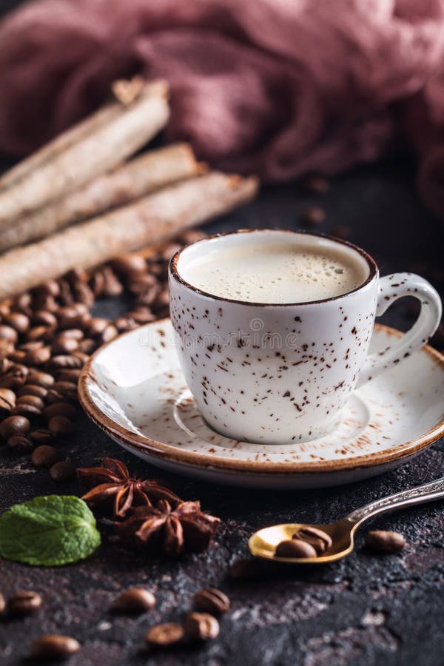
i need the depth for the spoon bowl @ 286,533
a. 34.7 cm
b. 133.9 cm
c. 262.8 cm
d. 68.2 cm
a. 34.7 cm
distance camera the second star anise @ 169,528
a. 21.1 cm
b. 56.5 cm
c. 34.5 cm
c. 34.5 cm
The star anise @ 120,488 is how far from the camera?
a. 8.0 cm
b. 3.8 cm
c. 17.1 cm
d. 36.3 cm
d. 36.3 cm
